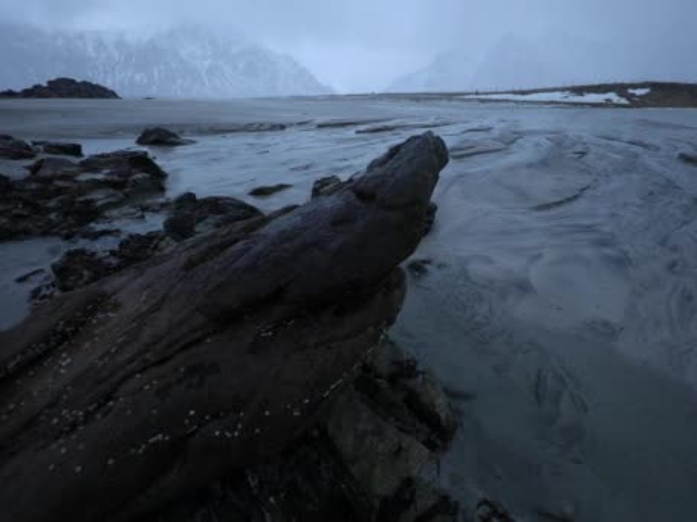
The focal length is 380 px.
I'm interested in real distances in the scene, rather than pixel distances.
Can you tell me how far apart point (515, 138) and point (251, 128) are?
11.9m

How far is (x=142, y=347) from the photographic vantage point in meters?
2.26

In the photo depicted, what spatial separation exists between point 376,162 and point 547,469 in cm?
249

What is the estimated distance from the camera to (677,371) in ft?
8.72

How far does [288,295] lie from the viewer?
232cm

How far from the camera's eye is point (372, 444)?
2.11m

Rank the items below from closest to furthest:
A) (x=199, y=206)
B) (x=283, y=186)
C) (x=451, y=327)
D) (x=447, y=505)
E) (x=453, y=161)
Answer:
(x=447, y=505), (x=451, y=327), (x=199, y=206), (x=283, y=186), (x=453, y=161)

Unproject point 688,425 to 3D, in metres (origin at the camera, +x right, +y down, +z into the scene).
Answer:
(2.26, 1.09, 2.26)

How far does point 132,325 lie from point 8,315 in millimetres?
2185

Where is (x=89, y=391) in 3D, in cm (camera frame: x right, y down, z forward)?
(-129, 66, 208)

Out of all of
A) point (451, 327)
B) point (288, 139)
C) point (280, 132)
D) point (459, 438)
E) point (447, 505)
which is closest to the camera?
point (447, 505)

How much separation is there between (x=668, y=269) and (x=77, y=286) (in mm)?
6326

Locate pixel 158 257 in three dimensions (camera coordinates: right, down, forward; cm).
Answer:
(-146, -3, 316)

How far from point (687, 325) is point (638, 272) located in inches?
38.3

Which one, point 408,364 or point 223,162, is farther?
point 223,162

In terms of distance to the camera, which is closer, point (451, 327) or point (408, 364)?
point (408, 364)

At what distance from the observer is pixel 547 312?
3.46 metres

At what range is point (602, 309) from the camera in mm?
3417

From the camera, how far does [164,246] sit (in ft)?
15.7

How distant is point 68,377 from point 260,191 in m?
5.34

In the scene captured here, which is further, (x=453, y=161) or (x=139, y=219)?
(x=453, y=161)

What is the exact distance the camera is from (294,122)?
20.8 m

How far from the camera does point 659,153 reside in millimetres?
9221
